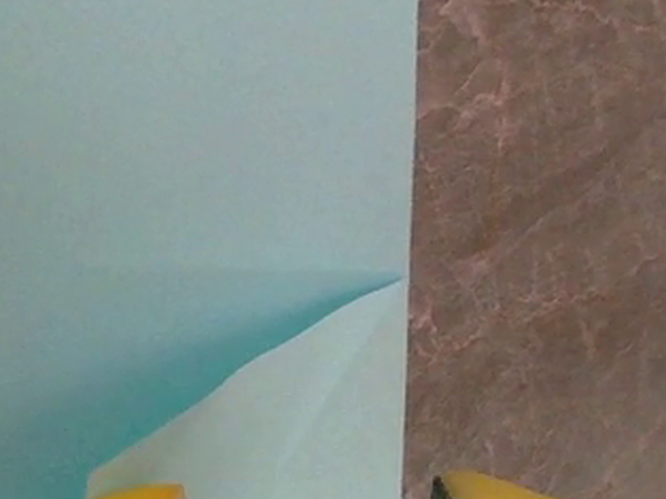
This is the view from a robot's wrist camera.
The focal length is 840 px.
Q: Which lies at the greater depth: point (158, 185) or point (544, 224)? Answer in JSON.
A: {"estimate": "point (544, 224)"}
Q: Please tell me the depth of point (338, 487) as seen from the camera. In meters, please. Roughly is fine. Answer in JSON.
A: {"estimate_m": 0.16}
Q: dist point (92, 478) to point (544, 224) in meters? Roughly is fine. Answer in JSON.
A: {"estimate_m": 0.12}
